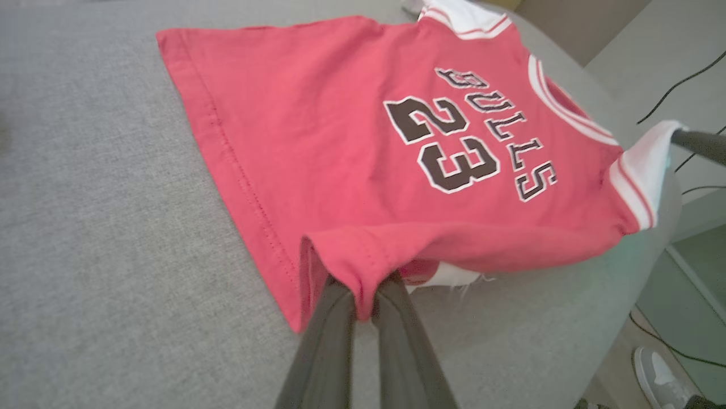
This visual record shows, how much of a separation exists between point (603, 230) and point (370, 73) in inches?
9.28

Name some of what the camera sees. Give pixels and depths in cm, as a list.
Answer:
- grey shoe (661,377): 61.1 cm

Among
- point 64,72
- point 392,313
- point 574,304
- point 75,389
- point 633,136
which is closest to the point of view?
point 392,313

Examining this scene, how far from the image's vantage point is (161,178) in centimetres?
15.1

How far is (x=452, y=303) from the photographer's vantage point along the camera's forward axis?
177 mm

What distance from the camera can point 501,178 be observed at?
0.23m

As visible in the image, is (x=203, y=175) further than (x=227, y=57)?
No

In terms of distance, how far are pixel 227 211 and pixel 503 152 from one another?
228 millimetres

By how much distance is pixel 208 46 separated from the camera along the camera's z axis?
202 millimetres

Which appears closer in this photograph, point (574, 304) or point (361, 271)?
point (361, 271)

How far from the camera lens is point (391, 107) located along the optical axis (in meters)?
0.22

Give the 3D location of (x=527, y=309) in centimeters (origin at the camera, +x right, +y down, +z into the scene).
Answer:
(11.9, 6.7, 19.9)

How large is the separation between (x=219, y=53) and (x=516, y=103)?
29.0 cm

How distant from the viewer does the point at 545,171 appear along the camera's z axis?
0.26 metres

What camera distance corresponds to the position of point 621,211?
234mm

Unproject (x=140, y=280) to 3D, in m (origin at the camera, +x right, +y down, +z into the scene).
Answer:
(-0.105, 0.030, 0.128)

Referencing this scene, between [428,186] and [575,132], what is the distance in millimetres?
236

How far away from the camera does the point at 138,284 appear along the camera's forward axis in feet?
0.42
